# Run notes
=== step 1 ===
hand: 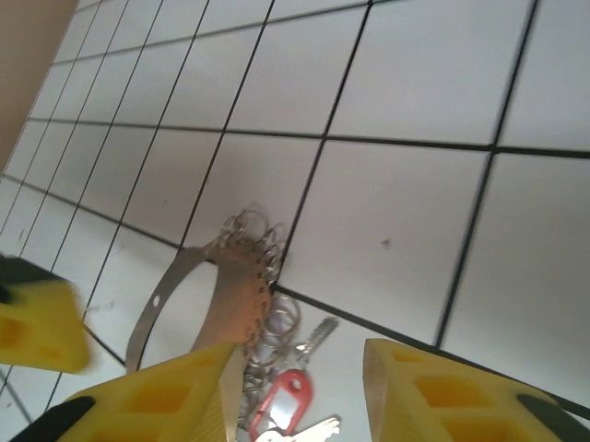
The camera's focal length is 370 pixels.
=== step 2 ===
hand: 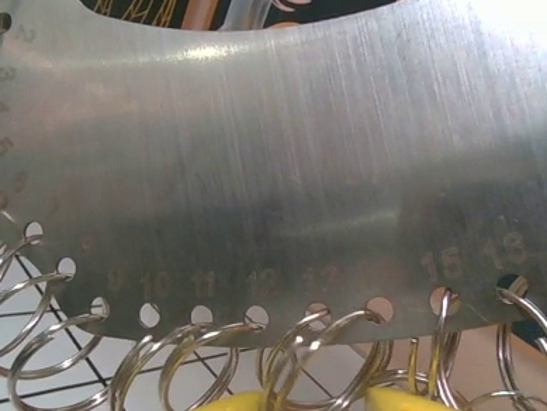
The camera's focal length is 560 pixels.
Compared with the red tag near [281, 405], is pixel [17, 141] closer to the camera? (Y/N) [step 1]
N
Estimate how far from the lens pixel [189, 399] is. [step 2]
About 46.7 cm from the camera.
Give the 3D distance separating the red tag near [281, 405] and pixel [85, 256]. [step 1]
Approximately 27.3 cm.
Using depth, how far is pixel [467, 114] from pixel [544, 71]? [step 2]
Somewhere around 1.2 cm.
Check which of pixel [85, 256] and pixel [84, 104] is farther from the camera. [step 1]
Pixel [84, 104].
